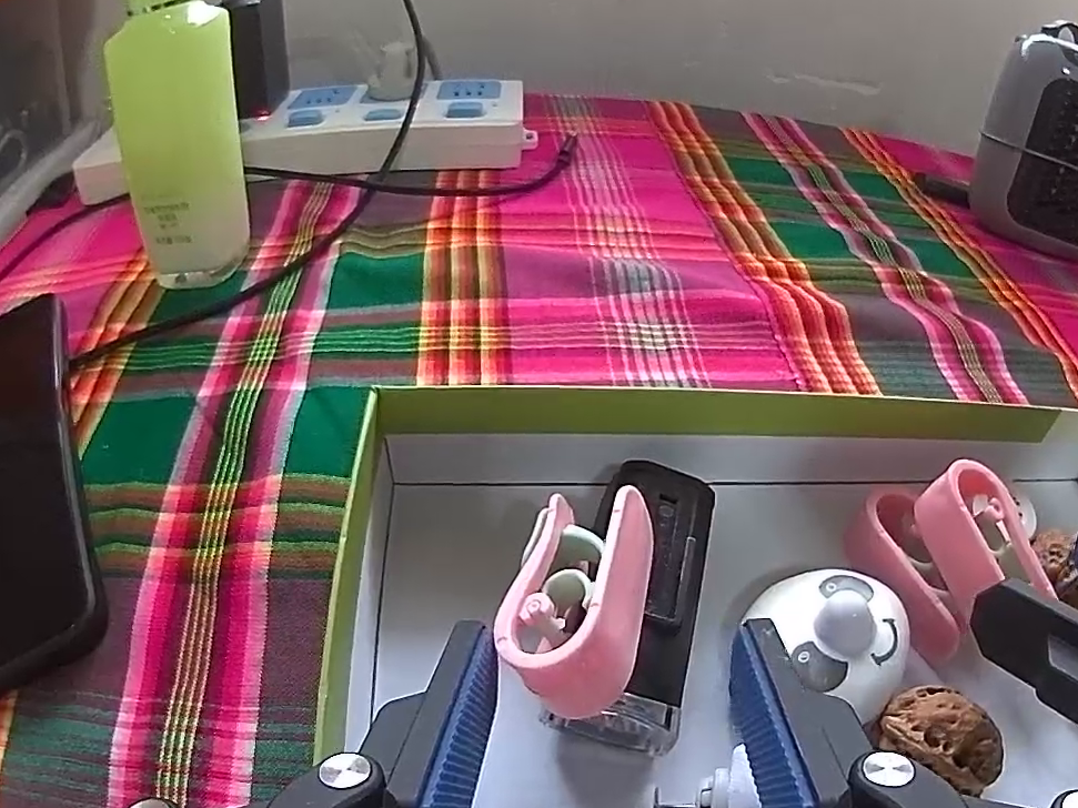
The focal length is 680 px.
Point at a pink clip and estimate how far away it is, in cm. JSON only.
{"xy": [578, 674], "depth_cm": 10.9}
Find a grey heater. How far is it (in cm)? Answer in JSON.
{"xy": [1066, 148], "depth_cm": 29.7}
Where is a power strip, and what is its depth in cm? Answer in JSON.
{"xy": [467, 123], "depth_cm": 29.4}
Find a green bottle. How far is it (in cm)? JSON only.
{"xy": [171, 88], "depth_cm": 17.3}
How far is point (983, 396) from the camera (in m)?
0.24
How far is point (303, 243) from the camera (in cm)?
25.3
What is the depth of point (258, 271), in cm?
24.1
